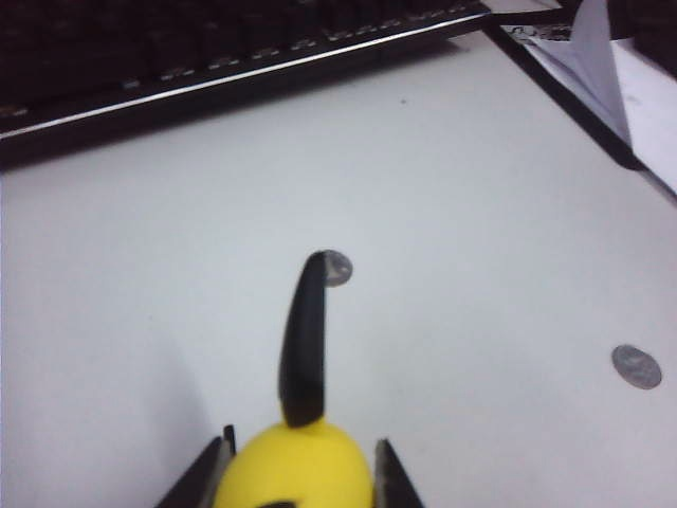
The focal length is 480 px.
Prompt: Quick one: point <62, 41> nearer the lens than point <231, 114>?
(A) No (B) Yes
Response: B

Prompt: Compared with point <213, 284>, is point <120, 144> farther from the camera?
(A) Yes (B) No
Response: A

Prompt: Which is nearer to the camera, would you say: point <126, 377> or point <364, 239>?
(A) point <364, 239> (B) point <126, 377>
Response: B

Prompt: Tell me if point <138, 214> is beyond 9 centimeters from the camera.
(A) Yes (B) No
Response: A

